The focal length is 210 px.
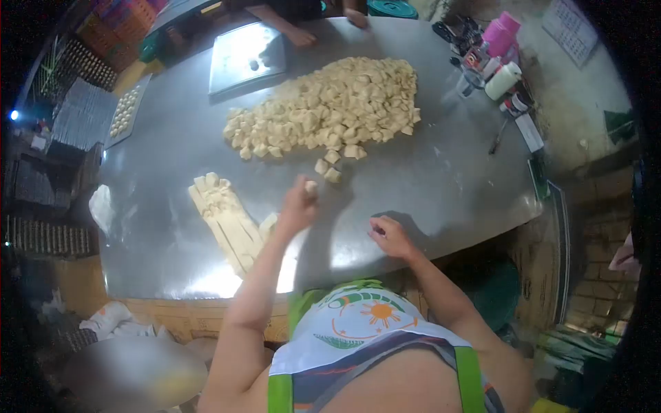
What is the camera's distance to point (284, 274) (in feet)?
2.381

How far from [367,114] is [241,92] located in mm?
500

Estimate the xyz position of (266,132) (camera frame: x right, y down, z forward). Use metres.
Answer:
(-0.181, -0.242, 0.619)

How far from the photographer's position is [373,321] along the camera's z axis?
0.298 m

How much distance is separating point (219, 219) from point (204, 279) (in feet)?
0.722

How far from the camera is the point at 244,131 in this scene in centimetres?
63.7

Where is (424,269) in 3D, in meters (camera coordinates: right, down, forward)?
(0.241, 0.142, 0.452)

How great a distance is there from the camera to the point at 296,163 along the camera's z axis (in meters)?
0.645

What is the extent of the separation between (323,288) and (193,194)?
520 mm

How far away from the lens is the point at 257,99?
676 millimetres

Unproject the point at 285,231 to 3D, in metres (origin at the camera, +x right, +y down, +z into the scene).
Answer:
(-0.079, 0.043, 0.419)

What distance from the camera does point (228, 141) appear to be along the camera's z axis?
2.176ft

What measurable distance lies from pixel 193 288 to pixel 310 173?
0.571 m

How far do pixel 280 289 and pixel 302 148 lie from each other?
0.474m

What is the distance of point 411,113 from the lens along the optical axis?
63.8cm

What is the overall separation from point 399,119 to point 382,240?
402 mm

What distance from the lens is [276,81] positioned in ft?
2.234

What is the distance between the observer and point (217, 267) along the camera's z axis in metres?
0.601
